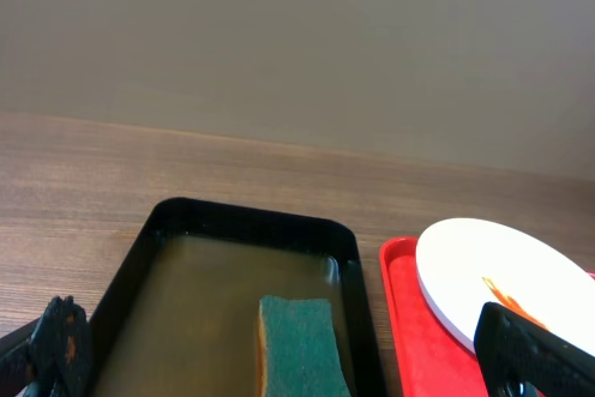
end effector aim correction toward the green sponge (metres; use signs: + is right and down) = (0.01, 0.14)
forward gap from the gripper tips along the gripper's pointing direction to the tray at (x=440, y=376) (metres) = 0.13
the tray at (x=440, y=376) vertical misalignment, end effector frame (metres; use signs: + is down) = 0.18
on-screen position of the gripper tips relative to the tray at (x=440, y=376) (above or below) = above
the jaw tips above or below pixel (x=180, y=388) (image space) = above
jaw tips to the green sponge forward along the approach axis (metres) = 0.09
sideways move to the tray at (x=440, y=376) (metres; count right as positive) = 0.12
